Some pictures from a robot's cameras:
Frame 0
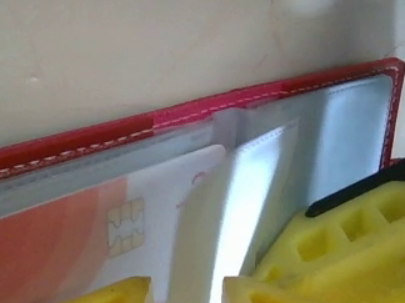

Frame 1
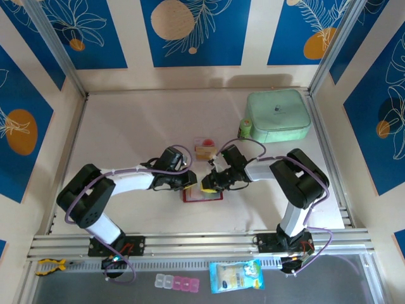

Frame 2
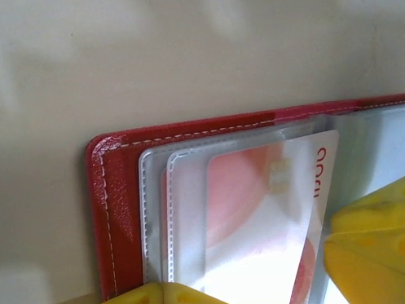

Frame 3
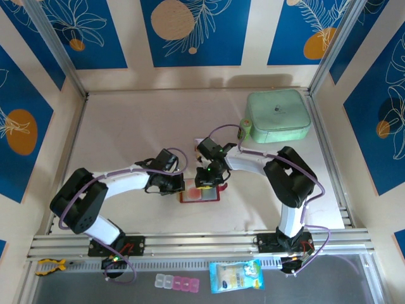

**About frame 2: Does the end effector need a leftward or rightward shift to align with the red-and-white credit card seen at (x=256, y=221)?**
right

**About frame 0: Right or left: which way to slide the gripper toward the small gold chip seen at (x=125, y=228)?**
left

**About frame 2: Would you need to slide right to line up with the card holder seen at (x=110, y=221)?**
no

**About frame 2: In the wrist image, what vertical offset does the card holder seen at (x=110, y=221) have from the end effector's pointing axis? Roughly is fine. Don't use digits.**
three centimetres up

